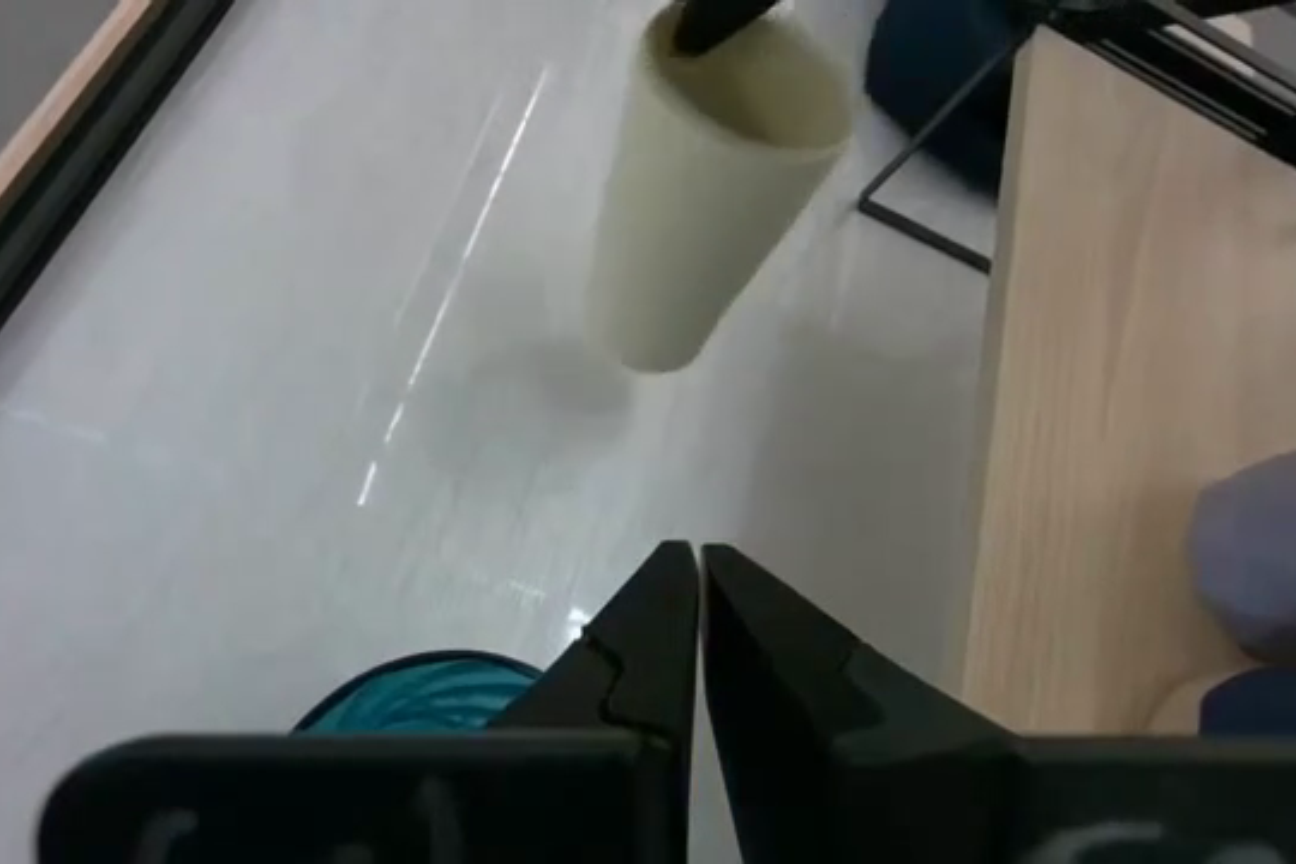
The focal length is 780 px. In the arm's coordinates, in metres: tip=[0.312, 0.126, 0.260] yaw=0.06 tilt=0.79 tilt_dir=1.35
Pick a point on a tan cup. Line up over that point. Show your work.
Tan cup: at (687, 164)
Where the gripper would land: (495, 710)
Offset right in the image ≈ 0.031 m
Offset up in the image ≈ 0.152 m
Image right, in the arm's axes = (cos(yaw), sin(yaw)) = (cos(0.06), sin(0.06)) = (0.998, 0.060)
Image up, in the arm's axes = (-sin(yaw), cos(yaw)) = (-0.060, 0.998)
Move = offset right * image right + offset up * image up = 0.031 * (0.998, 0.060) + 0.152 * (-0.060, 0.998) = (0.022, 0.154) m
Goal = tip + move = (0.312, 0.126) + (0.022, 0.154) = (0.334, 0.280) m
Length of the move = sqrt(0.022^2 + 0.154^2) = 0.156 m
Already lined up (within 0.02 m)? 0.156 >= 0.02, so no
